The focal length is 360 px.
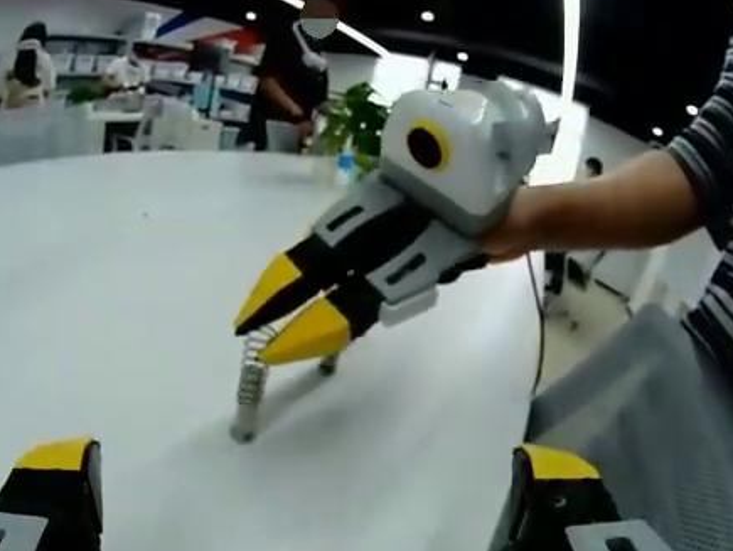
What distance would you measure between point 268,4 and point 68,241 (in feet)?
17.757

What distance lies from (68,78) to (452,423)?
193.82 inches

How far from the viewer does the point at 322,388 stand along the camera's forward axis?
10.72 inches

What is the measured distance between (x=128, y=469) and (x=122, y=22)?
5186 mm

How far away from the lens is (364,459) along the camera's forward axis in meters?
0.219

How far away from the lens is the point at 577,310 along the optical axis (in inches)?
125.38

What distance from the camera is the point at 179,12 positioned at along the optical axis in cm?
340.2

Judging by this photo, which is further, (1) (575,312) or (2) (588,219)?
(1) (575,312)

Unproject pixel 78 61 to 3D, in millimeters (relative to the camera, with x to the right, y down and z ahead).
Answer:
(-3322, -2665, 2645)

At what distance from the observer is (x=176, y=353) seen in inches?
9.89

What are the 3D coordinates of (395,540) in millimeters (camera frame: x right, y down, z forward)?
(23, 152, 166)

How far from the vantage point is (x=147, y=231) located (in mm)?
434

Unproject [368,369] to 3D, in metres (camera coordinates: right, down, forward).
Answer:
(0.003, 0.084, 0.312)

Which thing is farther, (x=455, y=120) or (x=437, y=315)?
(x=437, y=315)

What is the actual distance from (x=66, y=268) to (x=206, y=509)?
12.43 inches

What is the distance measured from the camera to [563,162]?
4.059 meters

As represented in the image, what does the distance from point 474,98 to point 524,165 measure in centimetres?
4.5

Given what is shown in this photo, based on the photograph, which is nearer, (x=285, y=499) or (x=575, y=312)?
(x=285, y=499)

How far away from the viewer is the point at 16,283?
0.232m

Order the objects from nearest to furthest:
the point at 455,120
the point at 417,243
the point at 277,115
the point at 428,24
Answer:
the point at 455,120
the point at 417,243
the point at 277,115
the point at 428,24

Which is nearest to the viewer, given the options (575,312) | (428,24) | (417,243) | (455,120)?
(455,120)

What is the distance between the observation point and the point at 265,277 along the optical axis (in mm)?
190

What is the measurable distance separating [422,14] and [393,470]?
501.4 centimetres
